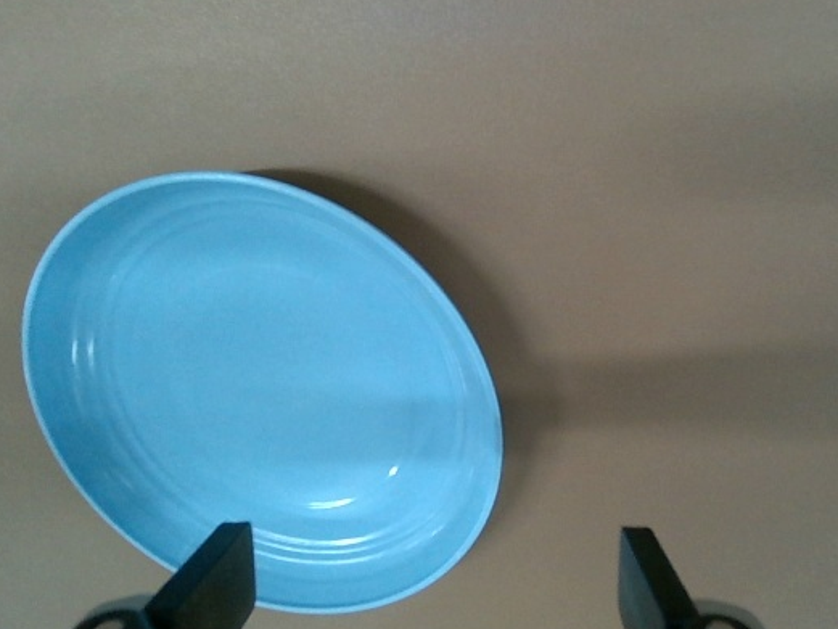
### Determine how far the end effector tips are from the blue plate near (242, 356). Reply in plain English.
The fingertips are 13.7 cm from the blue plate near (242, 356).

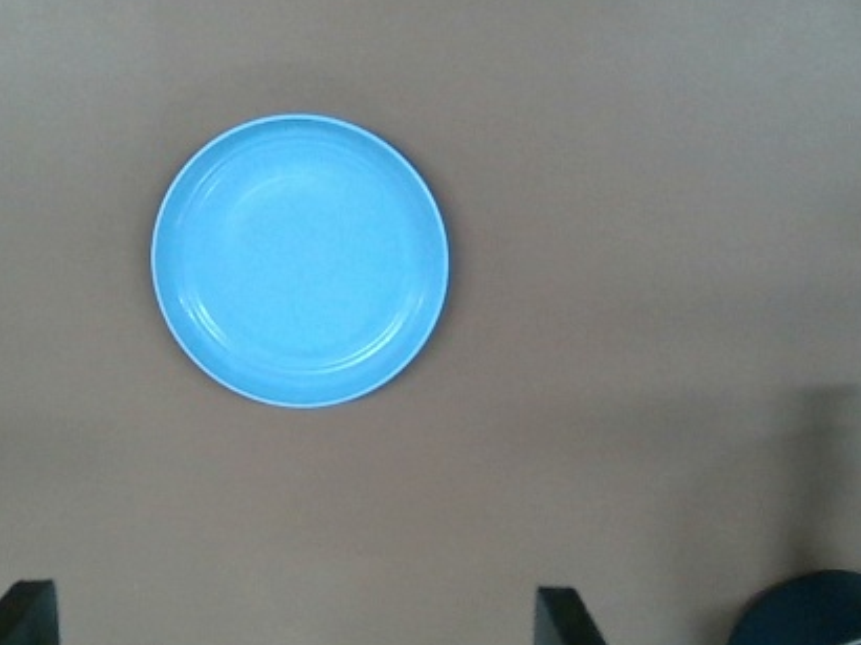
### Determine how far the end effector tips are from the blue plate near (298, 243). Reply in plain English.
The fingertips are 41.1 cm from the blue plate near (298, 243).

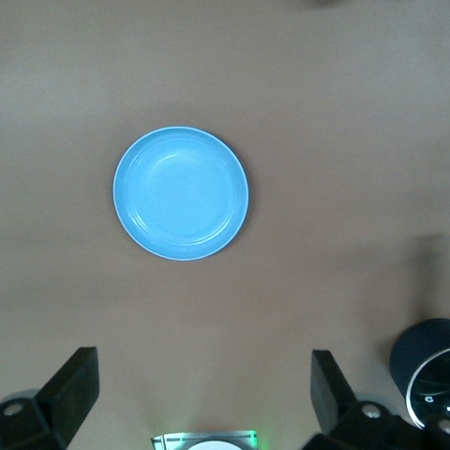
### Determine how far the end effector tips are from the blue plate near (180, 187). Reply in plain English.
The fingertips are 40.8 cm from the blue plate near (180, 187).

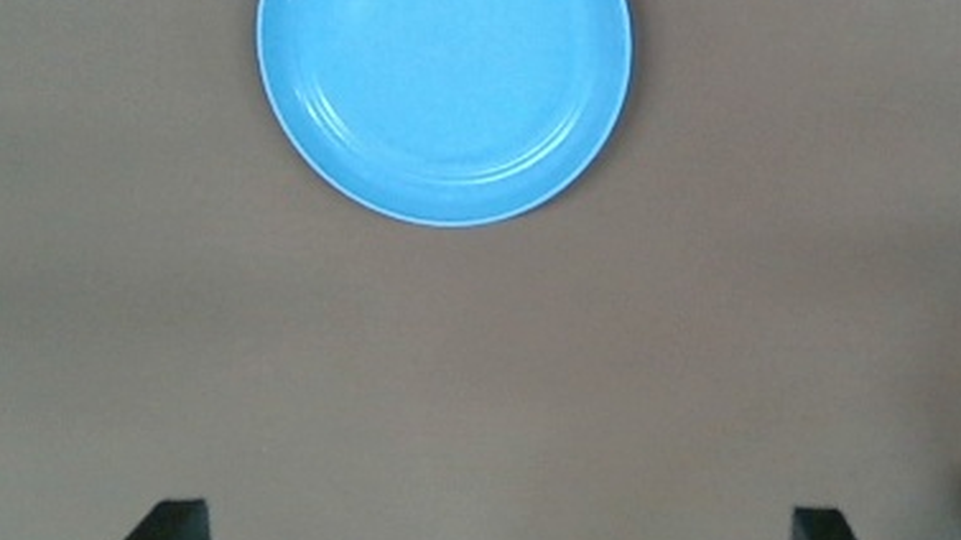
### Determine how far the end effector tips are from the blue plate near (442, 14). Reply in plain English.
The fingertips are 40.6 cm from the blue plate near (442, 14).

